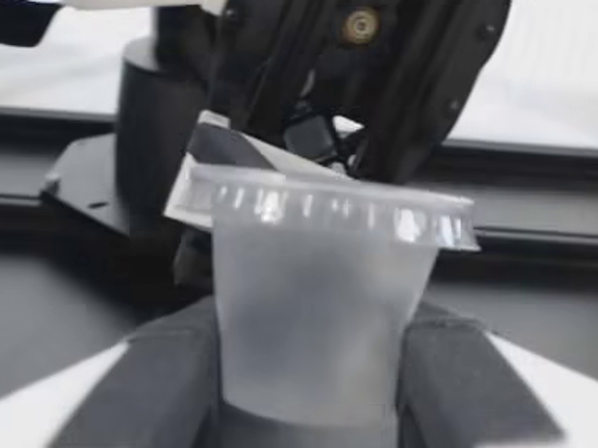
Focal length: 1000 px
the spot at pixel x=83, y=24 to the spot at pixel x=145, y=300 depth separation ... 414 millimeters
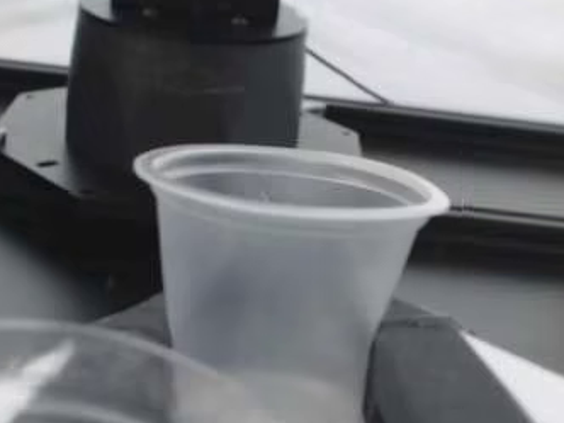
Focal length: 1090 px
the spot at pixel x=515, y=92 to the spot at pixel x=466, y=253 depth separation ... 278 millimeters
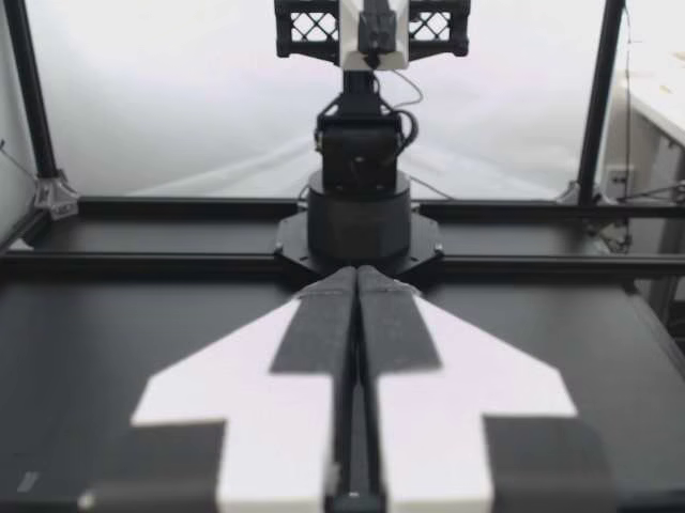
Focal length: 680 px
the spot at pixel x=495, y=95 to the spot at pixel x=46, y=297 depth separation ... 253 millimeters
